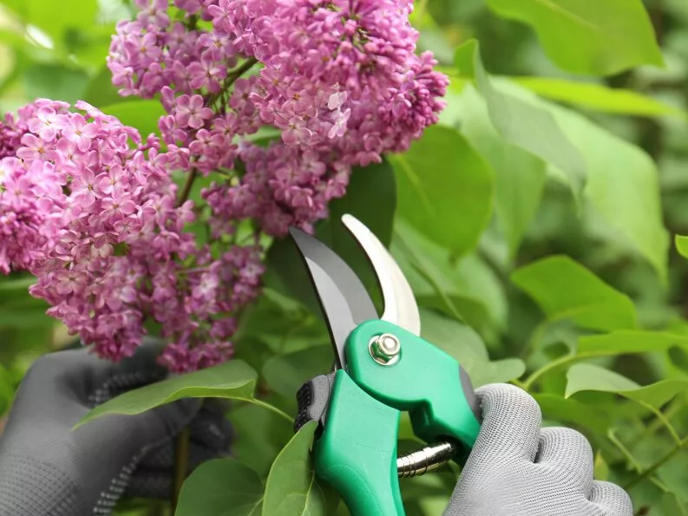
[request] How far should the jaws open to grab the wire spring on shears at (425, 460)? Reply in plain English.
[reply] 0.9 centimeters, roughly.
[request] Would you mind estimating how wide the curved steel blade at (335, 290) is? Reply in plain English.
[reply] About 1.8 centimeters across.
[request] Tell me the actual length of the light green leaf at (185, 388). Reply in plain English.
[reply] That's around 7.2 centimeters.
[request] How much distance separates the camera from the curved steel blade at (335, 290)? Reply in plain English.
[reply] Its depth is about 49.5 centimeters.
